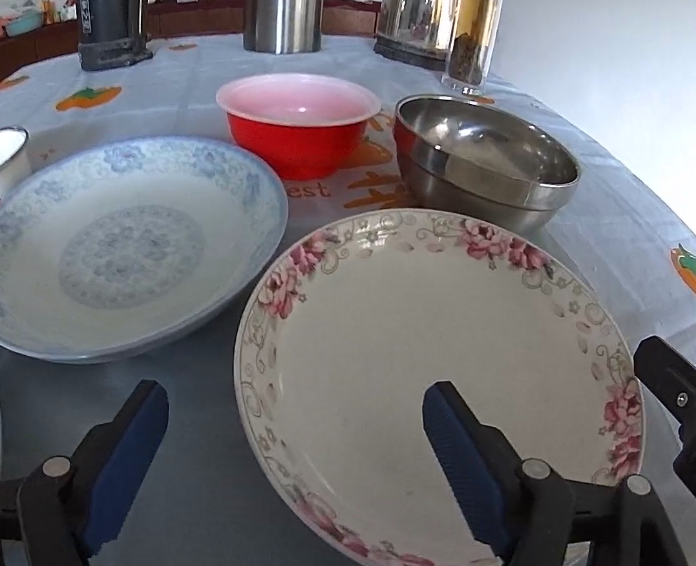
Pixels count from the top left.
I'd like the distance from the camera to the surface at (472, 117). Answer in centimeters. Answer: Its depth is about 26.9 cm.
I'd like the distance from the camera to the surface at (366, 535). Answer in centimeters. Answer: Its depth is about 10.4 cm.
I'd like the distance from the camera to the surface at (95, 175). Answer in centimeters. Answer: Its depth is about 21.4 cm.
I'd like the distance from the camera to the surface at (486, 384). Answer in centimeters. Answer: Its depth is about 16.3 cm.
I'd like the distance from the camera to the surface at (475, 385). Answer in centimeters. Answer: Its depth is about 16.2 cm.
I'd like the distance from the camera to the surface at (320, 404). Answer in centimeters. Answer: Its depth is about 14.6 cm.
